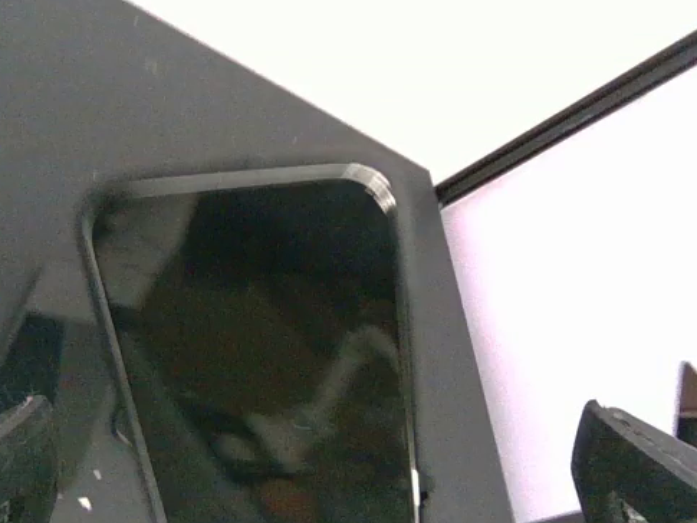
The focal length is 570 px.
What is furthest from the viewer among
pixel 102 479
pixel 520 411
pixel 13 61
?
pixel 520 411

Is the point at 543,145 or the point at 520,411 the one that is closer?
the point at 520,411

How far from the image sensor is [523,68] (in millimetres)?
727

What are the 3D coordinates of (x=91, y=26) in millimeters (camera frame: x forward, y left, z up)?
(505, 241, 220)

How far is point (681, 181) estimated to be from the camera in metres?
0.70

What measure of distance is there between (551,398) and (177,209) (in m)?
0.71

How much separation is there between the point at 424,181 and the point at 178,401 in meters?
0.76

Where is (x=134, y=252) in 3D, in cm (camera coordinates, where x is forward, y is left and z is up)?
(12.8, 5.0, 0.2)

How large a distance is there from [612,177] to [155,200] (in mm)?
753

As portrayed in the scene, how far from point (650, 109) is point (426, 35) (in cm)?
31.7

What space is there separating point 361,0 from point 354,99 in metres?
0.15

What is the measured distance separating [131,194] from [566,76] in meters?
0.75

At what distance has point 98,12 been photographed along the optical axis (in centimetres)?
51.9

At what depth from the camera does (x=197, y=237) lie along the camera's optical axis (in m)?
0.12

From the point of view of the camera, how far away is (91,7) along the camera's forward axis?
515 mm

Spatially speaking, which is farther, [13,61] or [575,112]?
[575,112]

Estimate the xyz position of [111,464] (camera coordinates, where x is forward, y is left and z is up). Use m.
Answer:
(0.362, 0.155, -0.133)

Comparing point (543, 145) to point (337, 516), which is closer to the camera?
point (337, 516)

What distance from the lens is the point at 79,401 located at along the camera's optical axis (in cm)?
35.9

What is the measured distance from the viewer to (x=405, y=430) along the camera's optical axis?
5.58 inches

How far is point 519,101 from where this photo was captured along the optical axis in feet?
2.57

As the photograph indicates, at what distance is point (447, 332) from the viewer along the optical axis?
732 mm

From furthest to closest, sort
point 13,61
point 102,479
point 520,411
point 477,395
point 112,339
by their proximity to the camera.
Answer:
point 520,411
point 477,395
point 13,61
point 102,479
point 112,339
